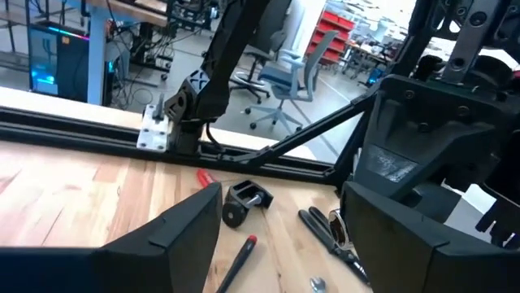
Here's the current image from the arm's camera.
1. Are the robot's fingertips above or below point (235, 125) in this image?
In the image, the robot's fingertips are below point (235, 125).
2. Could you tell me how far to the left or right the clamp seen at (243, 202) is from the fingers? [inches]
Something like 1.6 inches to the left.
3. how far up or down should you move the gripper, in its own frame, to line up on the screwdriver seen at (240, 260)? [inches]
It's 8.0 inches down.
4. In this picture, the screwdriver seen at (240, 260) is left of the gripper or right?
left
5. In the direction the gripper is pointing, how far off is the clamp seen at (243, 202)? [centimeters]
I'd say 26.6 centimeters.
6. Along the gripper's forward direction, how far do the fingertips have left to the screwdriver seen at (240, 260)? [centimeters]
18.0 centimeters in the pointing direction.
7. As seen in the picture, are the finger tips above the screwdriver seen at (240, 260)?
Yes.
